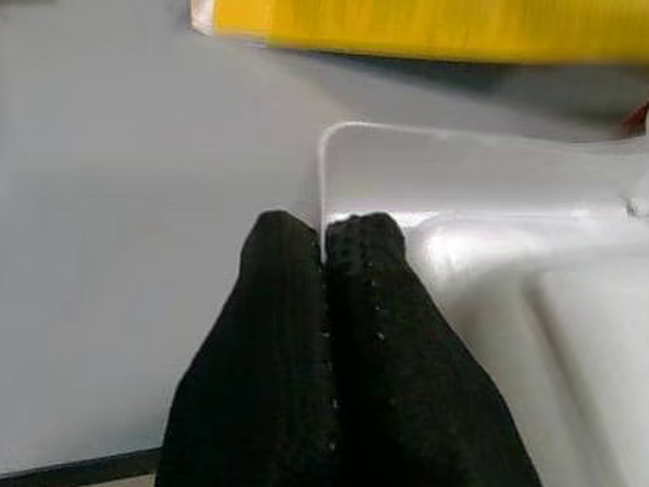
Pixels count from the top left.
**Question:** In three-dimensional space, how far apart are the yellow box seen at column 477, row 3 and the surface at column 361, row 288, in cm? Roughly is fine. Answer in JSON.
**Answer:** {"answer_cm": 15}

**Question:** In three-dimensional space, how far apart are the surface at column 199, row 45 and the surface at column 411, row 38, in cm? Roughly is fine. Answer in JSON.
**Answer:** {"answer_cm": 8}

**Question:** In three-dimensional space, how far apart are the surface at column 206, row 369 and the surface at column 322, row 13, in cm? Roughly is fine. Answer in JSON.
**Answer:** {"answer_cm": 17}

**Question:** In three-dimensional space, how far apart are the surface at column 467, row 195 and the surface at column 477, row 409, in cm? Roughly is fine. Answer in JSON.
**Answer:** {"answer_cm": 10}

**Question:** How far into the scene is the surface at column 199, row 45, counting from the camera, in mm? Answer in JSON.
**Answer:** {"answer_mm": 233}

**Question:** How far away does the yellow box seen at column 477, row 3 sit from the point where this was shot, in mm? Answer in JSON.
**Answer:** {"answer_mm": 192}

